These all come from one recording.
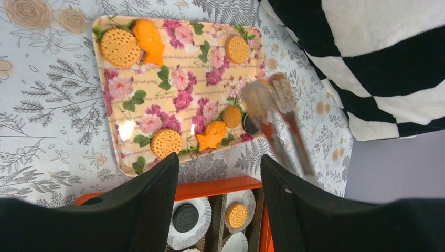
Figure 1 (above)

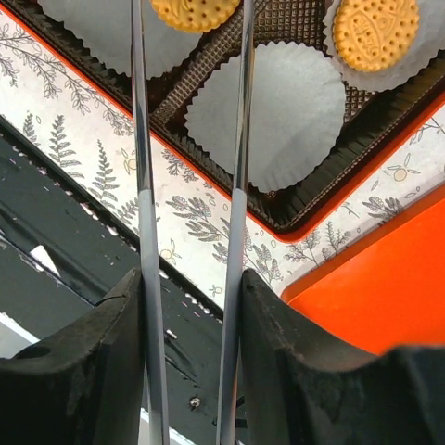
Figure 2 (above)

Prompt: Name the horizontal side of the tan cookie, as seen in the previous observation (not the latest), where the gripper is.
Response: Right.

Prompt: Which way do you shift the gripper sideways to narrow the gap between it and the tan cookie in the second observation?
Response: Right.

